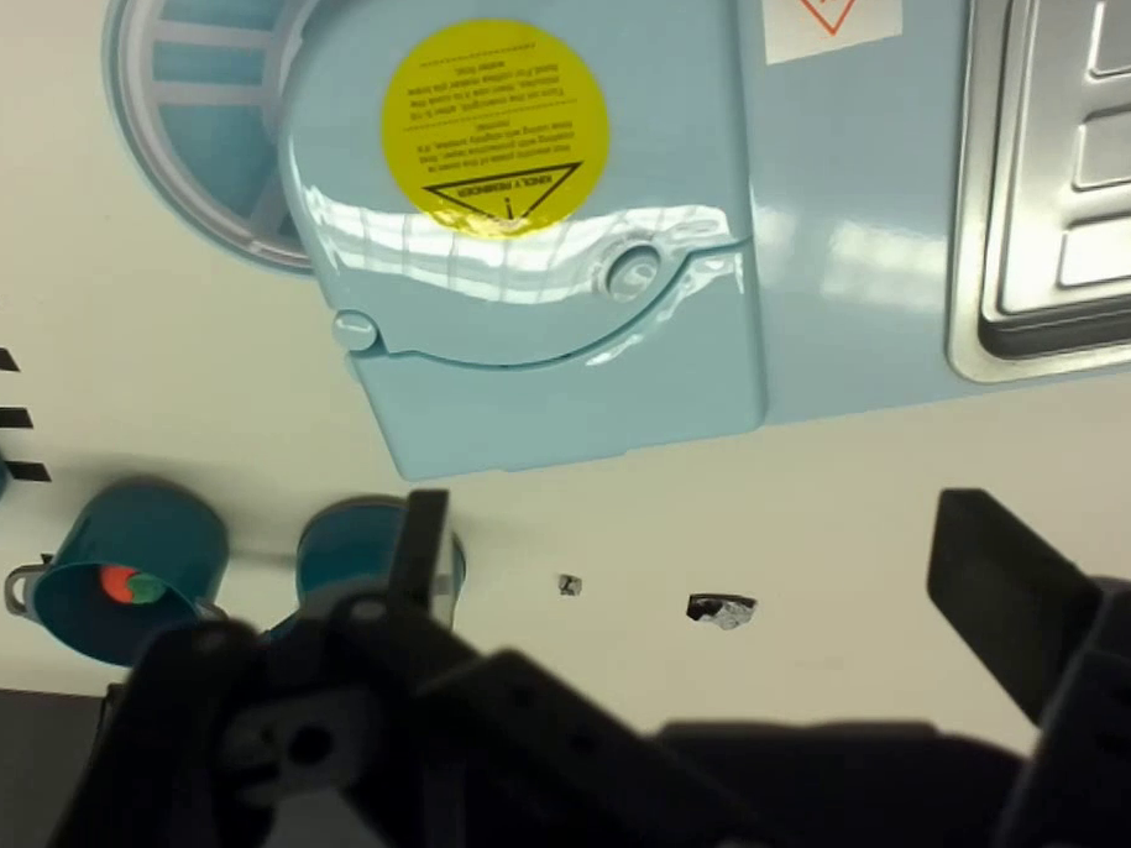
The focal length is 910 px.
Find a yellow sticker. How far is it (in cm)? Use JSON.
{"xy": [493, 110], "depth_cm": 25.2}
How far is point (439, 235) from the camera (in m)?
0.277
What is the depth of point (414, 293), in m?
0.290
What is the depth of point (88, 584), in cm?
63.5
